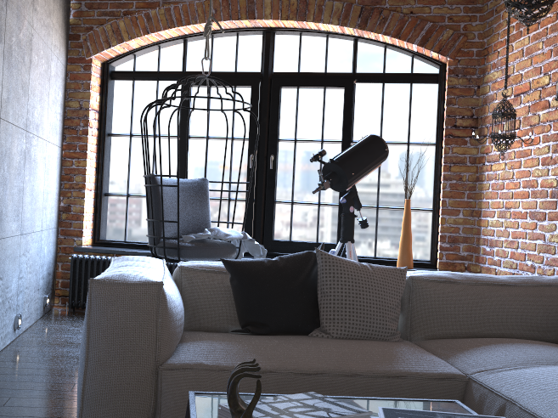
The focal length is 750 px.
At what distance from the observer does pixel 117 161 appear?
4328 centimetres

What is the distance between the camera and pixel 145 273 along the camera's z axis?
110 inches

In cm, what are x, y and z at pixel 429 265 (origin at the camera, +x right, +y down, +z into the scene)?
(117, 44, 598)

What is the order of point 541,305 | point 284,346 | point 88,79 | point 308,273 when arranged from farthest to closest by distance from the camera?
point 88,79 → point 541,305 → point 308,273 → point 284,346

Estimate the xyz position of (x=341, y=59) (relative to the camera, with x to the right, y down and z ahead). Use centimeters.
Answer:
(362, -863, 4379)

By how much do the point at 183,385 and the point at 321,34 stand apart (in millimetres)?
4174

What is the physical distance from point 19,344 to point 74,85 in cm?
253

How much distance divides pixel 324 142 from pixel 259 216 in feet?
2.65

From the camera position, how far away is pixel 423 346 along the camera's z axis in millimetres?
3316

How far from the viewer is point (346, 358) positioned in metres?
2.81

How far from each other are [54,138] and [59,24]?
886mm

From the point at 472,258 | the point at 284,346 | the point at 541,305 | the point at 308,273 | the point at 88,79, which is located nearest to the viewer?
the point at 284,346

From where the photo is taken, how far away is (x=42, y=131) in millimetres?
5282

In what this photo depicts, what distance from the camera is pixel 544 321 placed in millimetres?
3491

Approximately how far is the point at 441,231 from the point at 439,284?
231cm

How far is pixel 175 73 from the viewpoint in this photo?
6.41 m

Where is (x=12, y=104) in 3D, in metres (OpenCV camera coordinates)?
(-1.55, -0.61, 4.30)

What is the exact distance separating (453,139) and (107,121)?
290 centimetres

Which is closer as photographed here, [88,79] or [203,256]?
[203,256]

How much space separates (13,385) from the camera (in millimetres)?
3602

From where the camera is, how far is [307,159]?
144ft

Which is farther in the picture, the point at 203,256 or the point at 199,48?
the point at 199,48

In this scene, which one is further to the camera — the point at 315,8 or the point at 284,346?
the point at 315,8
